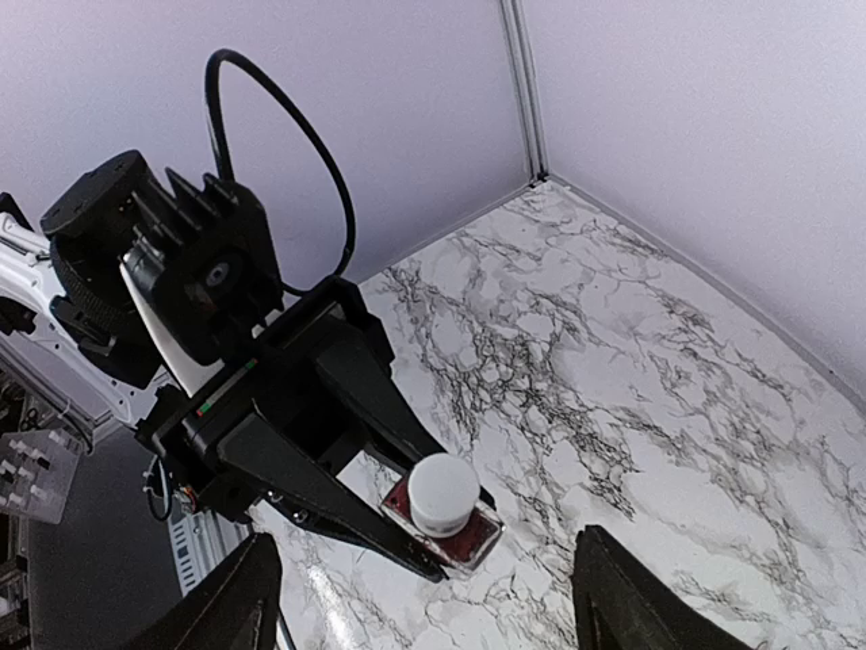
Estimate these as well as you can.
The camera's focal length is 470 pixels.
**Question:** Looking at the wrist camera feed, what's the up/down separation between the white cap seen at (443, 481) and the gripper's pointing line? Reply in plain English.
**Answer:** 1.0 centimetres up relative to the gripper axis.

